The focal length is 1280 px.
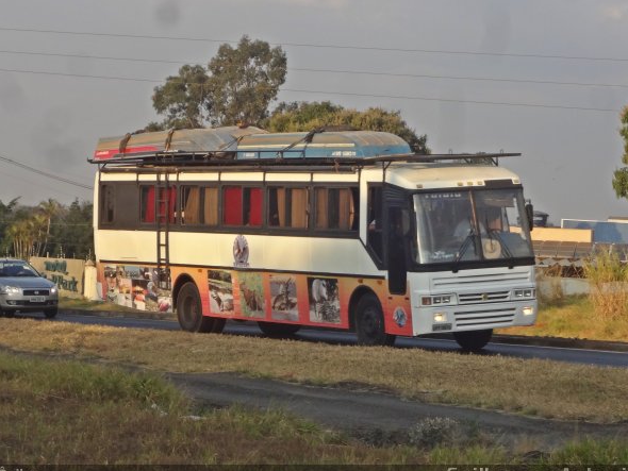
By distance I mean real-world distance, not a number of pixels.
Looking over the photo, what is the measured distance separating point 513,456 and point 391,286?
1145 centimetres

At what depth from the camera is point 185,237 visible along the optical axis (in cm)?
2619

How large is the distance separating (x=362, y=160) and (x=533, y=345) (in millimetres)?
6312

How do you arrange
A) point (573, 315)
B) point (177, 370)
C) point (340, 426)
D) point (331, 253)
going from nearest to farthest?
point (340, 426), point (177, 370), point (331, 253), point (573, 315)

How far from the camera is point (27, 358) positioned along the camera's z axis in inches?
682

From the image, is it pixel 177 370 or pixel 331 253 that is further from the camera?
pixel 331 253

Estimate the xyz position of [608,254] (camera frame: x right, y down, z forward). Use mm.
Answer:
(7529, 490, 32894)

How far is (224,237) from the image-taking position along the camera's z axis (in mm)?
25379

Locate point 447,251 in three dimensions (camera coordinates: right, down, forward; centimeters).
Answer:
(219, 26, 2111)

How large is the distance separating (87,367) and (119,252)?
12911mm

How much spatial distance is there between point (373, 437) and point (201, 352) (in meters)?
8.28

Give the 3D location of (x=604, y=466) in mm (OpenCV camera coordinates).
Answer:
(2012, 1602, 8919)

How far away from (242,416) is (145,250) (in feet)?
51.2

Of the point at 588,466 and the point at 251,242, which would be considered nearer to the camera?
the point at 588,466

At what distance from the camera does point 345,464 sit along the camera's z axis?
9.29 meters

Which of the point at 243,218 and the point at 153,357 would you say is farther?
the point at 243,218

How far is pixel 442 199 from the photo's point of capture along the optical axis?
2134 cm

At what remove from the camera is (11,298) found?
1356 inches

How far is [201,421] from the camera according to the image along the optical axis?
11.4m

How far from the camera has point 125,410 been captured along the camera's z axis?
11.9 m

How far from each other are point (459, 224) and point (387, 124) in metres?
53.8

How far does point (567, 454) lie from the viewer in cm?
929

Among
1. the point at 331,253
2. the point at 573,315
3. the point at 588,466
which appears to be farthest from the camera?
the point at 573,315
